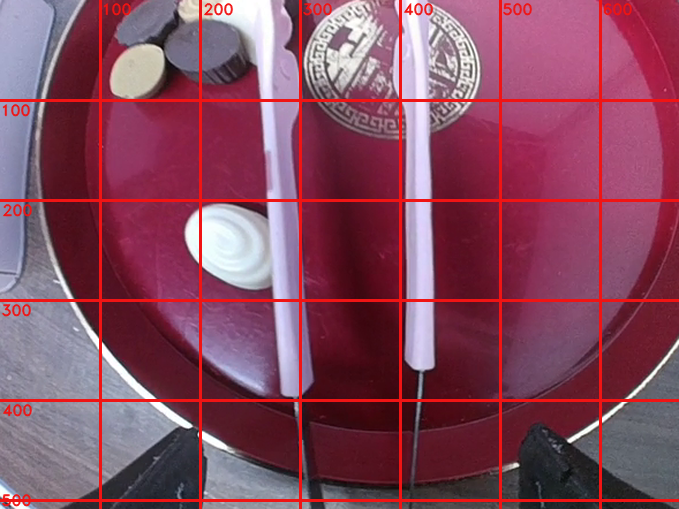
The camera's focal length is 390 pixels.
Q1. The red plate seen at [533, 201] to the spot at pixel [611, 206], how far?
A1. roughly 1.4 inches

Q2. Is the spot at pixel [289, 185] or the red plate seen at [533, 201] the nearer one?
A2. the spot at pixel [289, 185]

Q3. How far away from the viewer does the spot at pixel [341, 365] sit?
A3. roughly 5.2 inches

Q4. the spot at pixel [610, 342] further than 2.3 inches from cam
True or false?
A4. true

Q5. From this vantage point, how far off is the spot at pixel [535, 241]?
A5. roughly 5.1 inches

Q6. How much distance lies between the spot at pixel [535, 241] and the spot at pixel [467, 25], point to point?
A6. roughly 3.7 inches

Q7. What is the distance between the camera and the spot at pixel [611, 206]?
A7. roughly 5.1 inches

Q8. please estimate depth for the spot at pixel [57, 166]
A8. roughly 5.2 inches

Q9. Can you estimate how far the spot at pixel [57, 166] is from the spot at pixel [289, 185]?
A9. roughly 4.3 inches

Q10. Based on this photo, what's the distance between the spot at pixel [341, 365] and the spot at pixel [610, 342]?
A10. roughly 4.1 inches

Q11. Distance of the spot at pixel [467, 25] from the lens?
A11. roughly 5.5 inches

